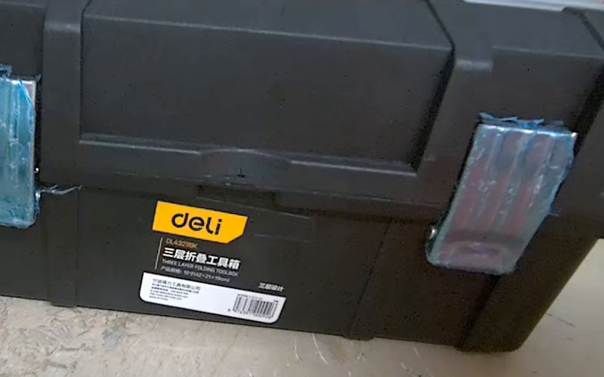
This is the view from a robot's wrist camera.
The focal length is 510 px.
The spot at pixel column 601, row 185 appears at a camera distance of 30.6 cm.
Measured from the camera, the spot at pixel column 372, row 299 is 32.5 cm away.
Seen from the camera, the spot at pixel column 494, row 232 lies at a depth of 30.3 cm.
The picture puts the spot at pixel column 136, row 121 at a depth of 24.5 cm.
